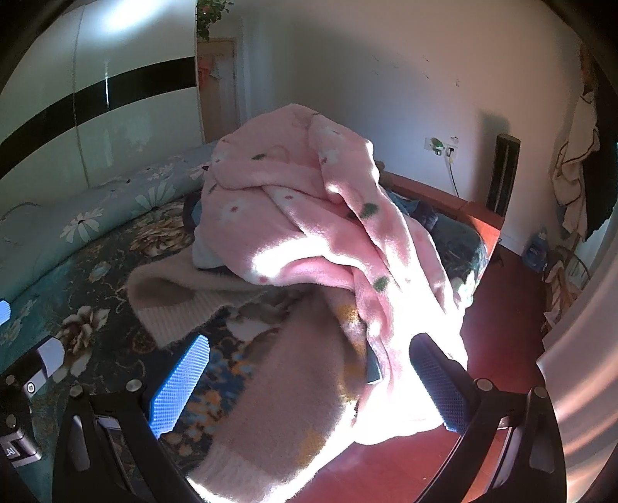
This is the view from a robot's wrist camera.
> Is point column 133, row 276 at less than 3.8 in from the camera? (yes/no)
No
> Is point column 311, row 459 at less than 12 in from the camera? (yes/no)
Yes
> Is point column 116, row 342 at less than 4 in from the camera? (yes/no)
No
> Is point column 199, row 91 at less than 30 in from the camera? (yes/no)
No
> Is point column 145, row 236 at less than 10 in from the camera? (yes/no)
No
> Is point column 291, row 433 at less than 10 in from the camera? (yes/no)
Yes
